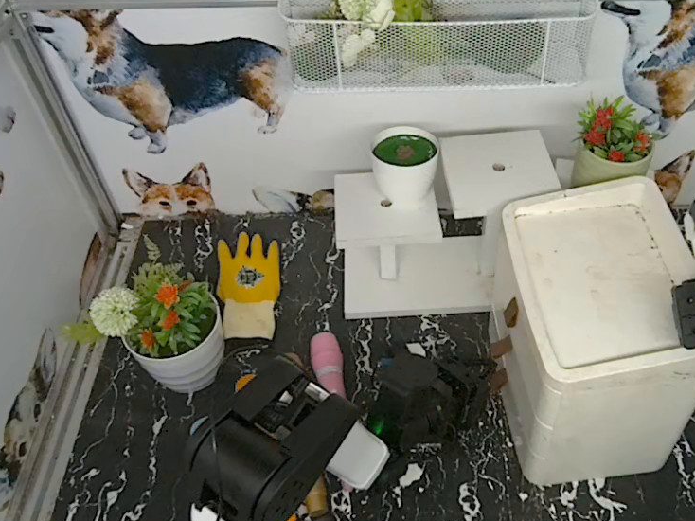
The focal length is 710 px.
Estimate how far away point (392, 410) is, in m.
0.808
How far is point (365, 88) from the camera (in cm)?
92.5
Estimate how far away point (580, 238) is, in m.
0.885
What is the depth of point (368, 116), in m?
1.124
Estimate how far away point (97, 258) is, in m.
1.247
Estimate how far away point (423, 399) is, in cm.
81.8
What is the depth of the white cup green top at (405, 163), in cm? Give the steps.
True span ≈ 11.6 cm
Endpoints: (405, 123), (405, 203)
Span in pixels = 203 - 123 = 80 px
Distance from the camera = focal length × true span / span in pixels = 710 × 11.6 / 80 = 103.0 cm
